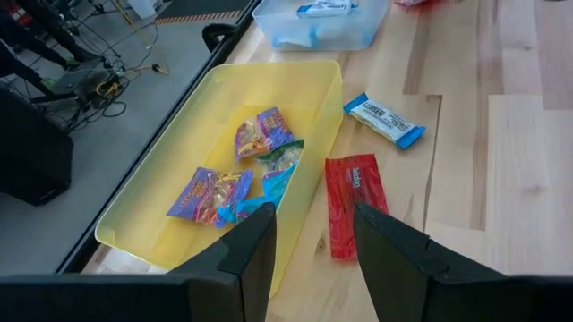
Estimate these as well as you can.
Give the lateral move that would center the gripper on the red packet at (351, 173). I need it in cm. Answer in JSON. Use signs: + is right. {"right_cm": 5.2}
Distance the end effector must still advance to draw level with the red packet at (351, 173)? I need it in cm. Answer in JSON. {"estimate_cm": 17.6}
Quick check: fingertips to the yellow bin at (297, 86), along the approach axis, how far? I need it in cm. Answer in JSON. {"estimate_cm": 27.5}
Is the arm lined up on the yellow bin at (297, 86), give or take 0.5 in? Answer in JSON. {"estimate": false}
